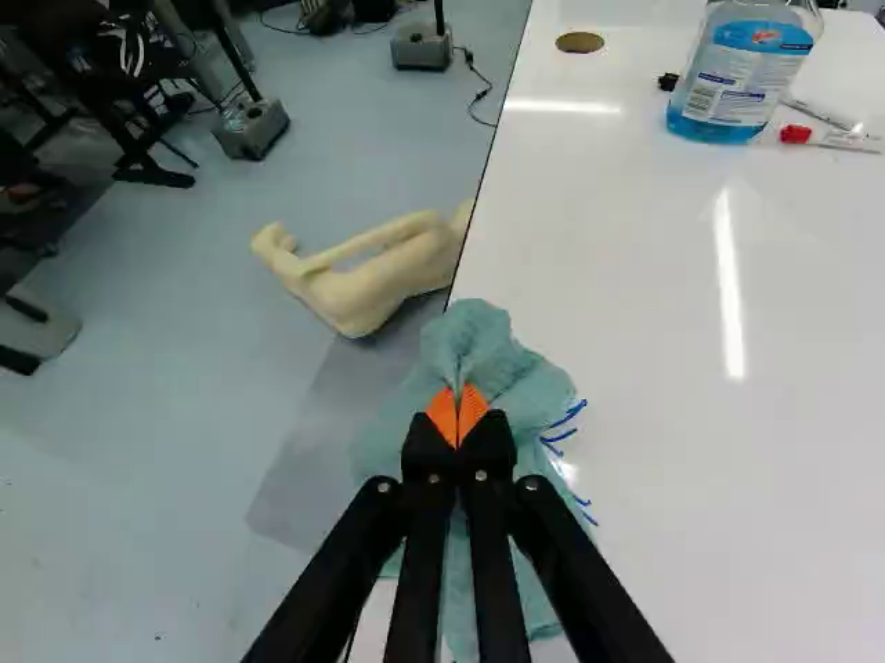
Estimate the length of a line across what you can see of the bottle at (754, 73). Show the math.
Real size: about 10.2 cm
Edge pixels: (695, 48), (787, 87)
Size in pixels = sqrt((787 - 695)^2 + (87 - 48)^2) = 100 px
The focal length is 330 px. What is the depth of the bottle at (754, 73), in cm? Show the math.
Depth = focal length * real size / size in pixels = 330 * 10.2 / 100 = 33.7 cm
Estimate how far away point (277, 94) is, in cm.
211.5
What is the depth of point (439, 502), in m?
0.118
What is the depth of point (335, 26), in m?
2.511
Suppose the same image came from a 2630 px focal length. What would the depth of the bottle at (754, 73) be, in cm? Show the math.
Depth = focal length * real size / size in pixels = 2630 * 10.2 / 100 = 268.3 cm
